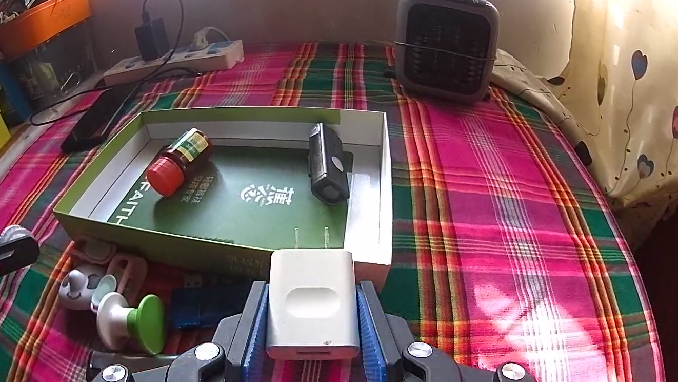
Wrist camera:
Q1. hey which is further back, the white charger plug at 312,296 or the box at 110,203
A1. box

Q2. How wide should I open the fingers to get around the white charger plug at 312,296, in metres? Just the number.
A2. 0.031

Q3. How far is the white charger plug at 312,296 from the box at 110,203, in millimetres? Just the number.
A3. 217

